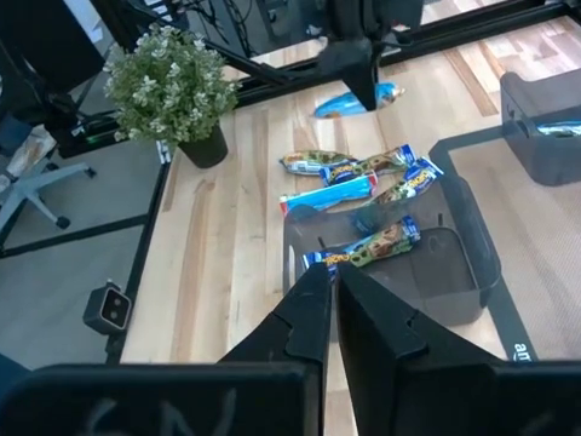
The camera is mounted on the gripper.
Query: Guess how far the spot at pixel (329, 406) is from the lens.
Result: Estimated at 37.6 cm.
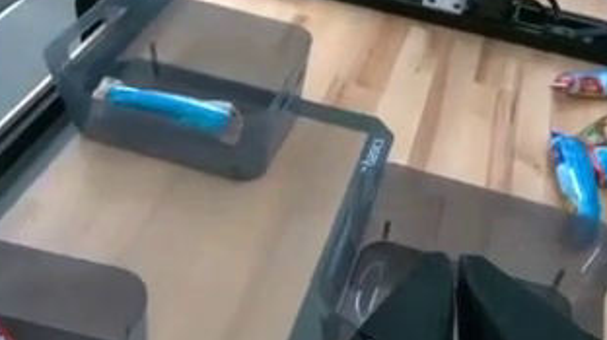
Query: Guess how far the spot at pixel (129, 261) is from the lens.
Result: Estimated at 49.8 cm.
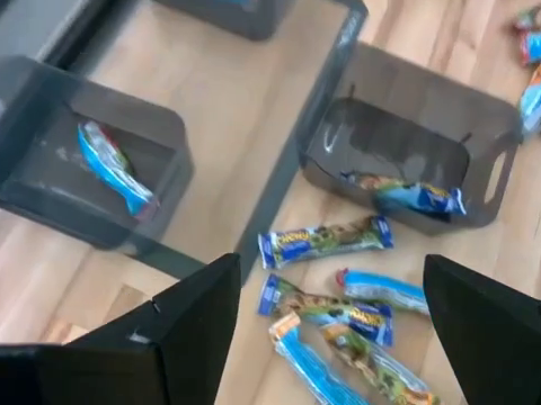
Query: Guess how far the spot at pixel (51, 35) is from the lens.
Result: Estimated at 44.8 cm.
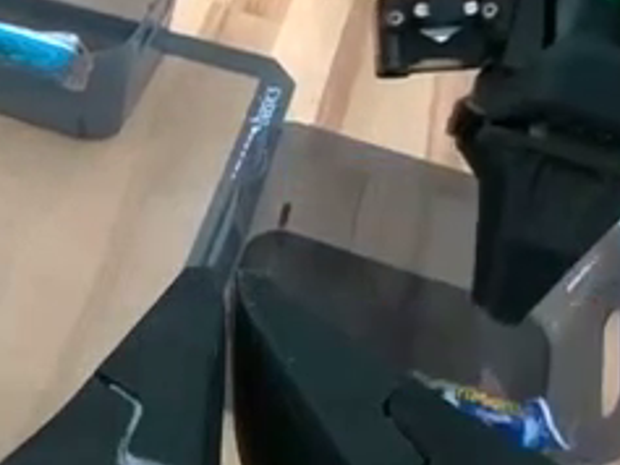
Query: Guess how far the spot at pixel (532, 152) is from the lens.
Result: Estimated at 31.8 cm.
